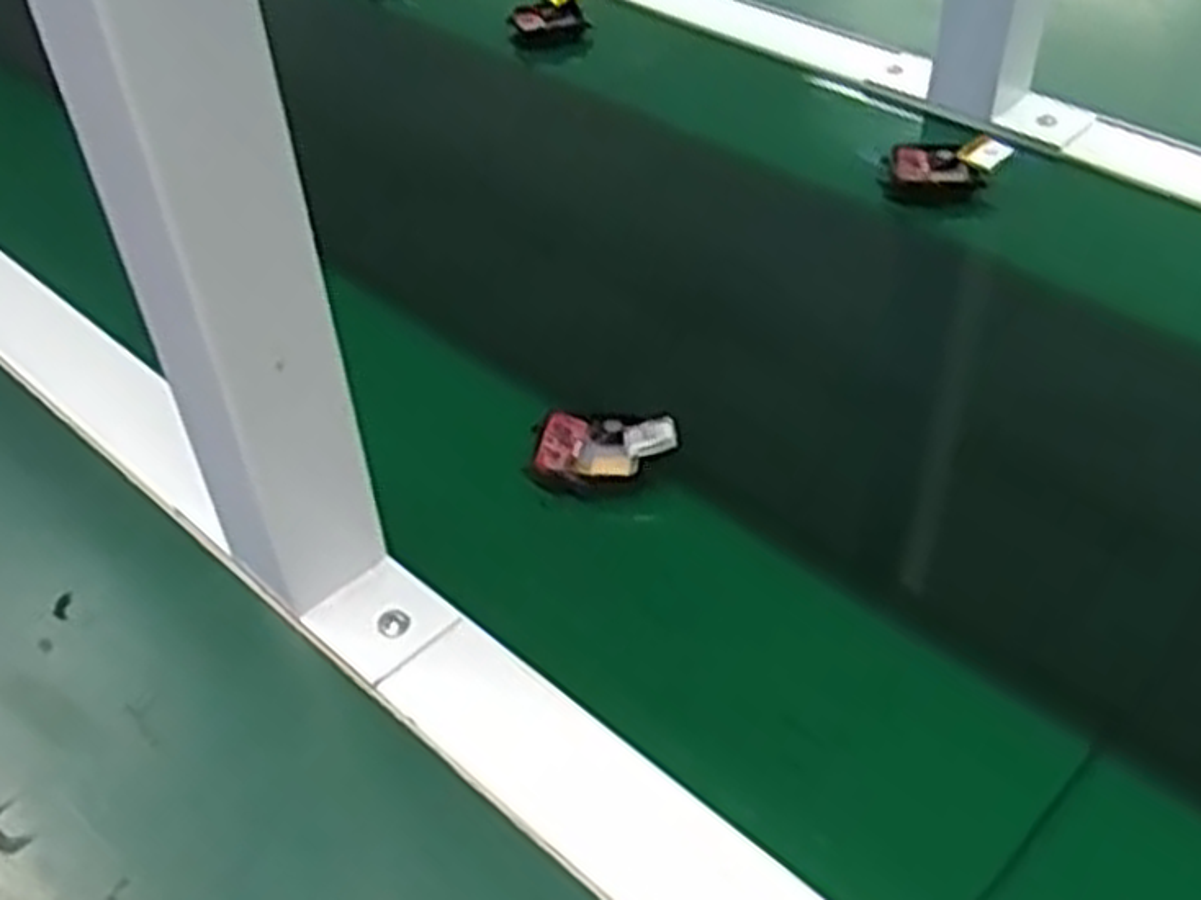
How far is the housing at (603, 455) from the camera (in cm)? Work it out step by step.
Opposite edges: (535, 441), (678, 446)
Actual size ≈ 5.5 cm
Apparent size = sqrt((678 - 535)^2 + (446 - 441)^2) = 143 px
Focal length ≈ 1220 px
Depth = focal length * actual size / apparent size = 1220 * 5.5 / 143 = 46.9 cm
